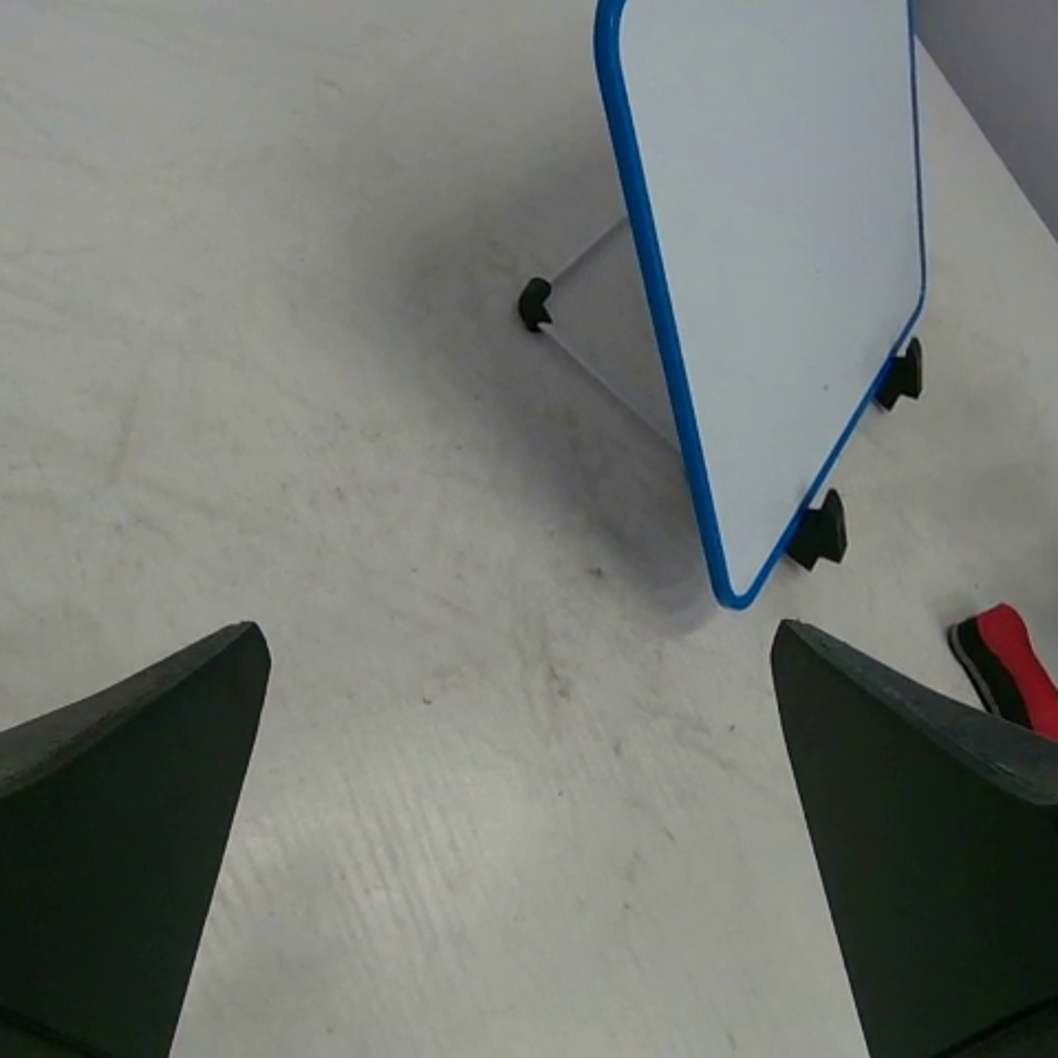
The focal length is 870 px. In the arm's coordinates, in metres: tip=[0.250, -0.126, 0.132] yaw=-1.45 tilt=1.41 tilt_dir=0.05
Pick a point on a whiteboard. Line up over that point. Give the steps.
Whiteboard: at (765, 122)
Going straight down, the gripper lands at: (328, 794)
Error right in the picture ≈ 0.104 m
Error up in the picture ≈ 0.228 m
Picture right, in the arm's axes = (cos(yaw), sin(yaw)) = (cos(-1.45), sin(-1.45)) = (0.121, -0.993)
Picture up, in the arm's axes = (-sin(yaw), cos(yaw)) = (0.993, 0.121)
Move = error right × picture right + error up × picture up = 0.104 × (0.121, -0.993) + 0.228 × (0.993, 0.121) = (0.239, -0.076) m
Goal = tip + move = (0.250, -0.126) + (0.239, -0.076) = (0.489, -0.202) m
Length of the move = √(0.239² + (-0.076)²) = 0.251 m
Lined up before the move (within 0.02 m)? 0.251 ≥ 0.02, so no
